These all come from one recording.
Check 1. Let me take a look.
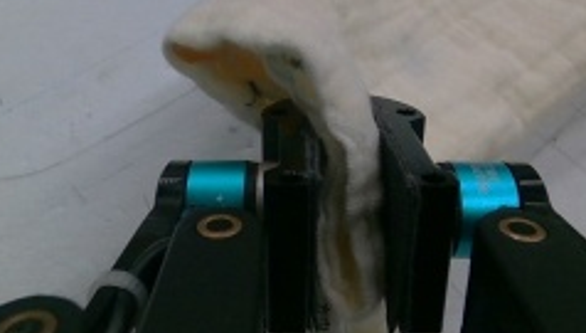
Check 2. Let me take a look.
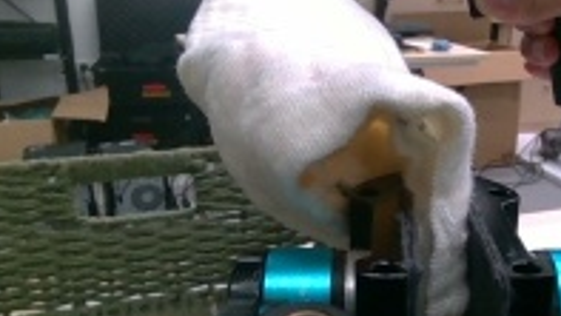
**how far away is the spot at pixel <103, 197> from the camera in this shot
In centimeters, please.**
179.9 centimeters.

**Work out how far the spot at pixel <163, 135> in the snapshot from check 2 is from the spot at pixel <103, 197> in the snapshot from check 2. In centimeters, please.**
117.7 centimeters.

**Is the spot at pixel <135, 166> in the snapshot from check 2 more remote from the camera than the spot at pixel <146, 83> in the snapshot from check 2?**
Nope.

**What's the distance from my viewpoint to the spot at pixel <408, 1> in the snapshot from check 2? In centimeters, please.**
269.0 centimeters.

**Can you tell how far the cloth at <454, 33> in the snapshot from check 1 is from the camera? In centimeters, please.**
17.4 centimeters.

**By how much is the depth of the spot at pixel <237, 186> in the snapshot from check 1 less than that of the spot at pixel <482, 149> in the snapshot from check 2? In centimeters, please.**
257.5 centimeters.

